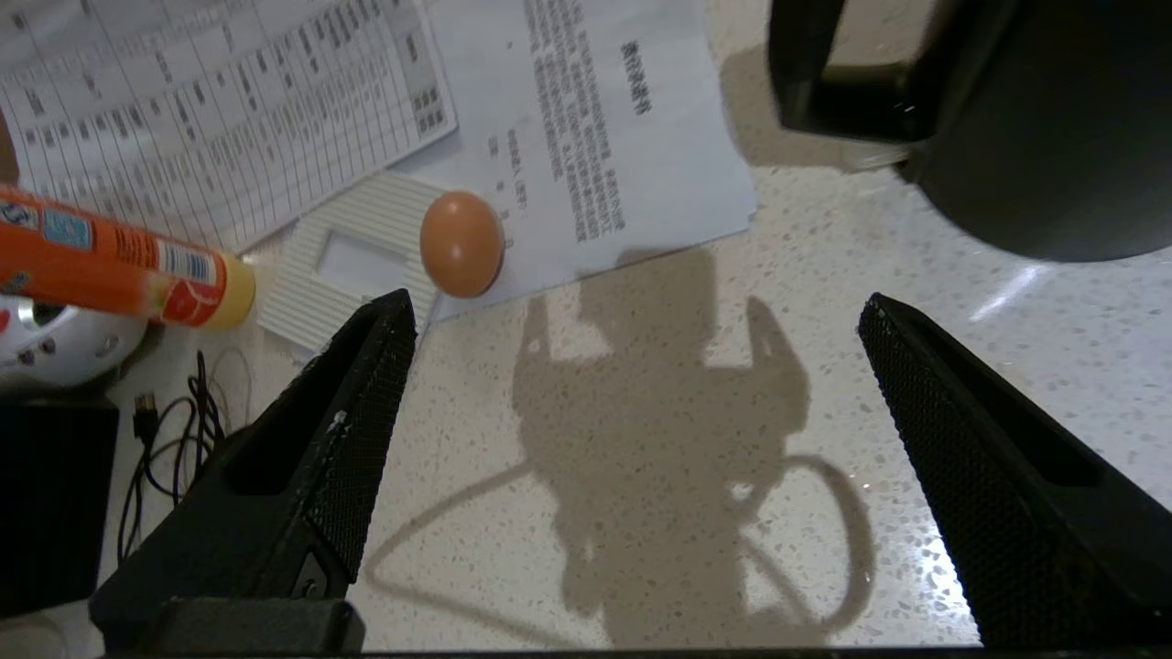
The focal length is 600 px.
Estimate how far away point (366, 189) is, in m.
0.39
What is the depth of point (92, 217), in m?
0.34
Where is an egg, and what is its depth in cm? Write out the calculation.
Pixel: (461, 236)
Edge pixels: (461, 191), (461, 297)
Size in pixels = 297 - 191 = 106 px
Actual size ~ 5.8 cm
Depth = focal length * actual size / size in pixels = 600 * 5.8 / 106 = 32.8 cm
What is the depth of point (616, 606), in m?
0.30
